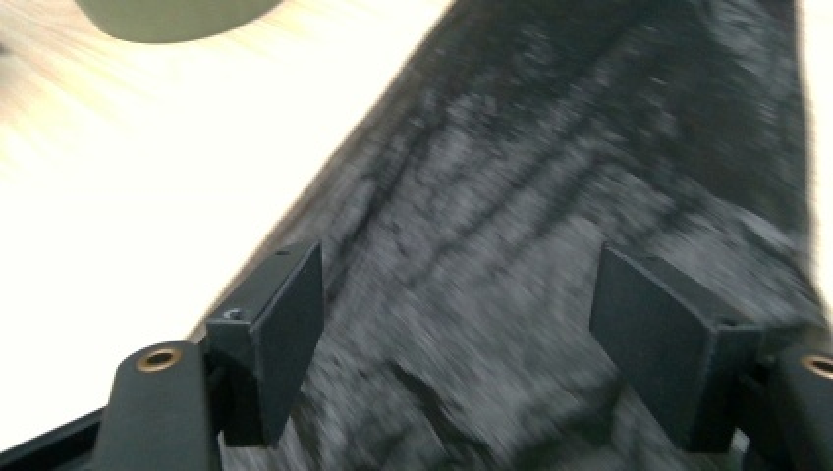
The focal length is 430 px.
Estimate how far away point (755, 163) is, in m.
0.212
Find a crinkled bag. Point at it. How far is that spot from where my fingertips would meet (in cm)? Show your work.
Where the fingertips would meet: pixel (449, 260), depth ~ 11.2 cm
Crinkled bag: pixel (551, 177), depth ~ 21.5 cm
Forward = object depth - fingertip depth = 21.5 - 11.2 = 10.3 cm
Right of the fingertips ~ 5.9 cm
Down from the fingertips ~ -3.6 cm
Total distance = sqrt(forward**2 + right**2 + down**2) = sqrt(10.3**2 + 5.9**2 + (-3.6)**2) = 12.4 cm
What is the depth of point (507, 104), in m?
0.246
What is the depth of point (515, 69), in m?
0.263
